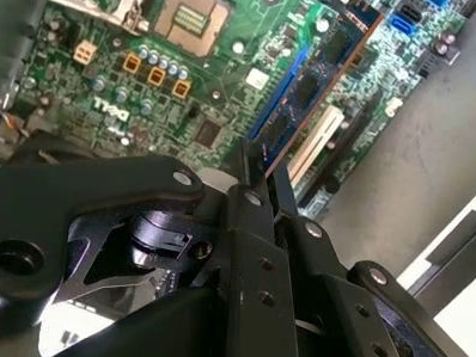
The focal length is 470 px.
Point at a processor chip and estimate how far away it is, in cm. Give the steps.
Location: (194, 17)
Opposite edges: (164, 5), (218, 31)
Span in the image = √((218 - 164)² + (31 - 5)²) = 60 px
Actual span ≈ 3.8 cm
Depth = focal length · actual span / span in the image = 470 · 3.8 / 60 = 29.8 cm
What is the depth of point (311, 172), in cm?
36.5
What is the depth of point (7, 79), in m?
0.33
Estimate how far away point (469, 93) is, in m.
0.28
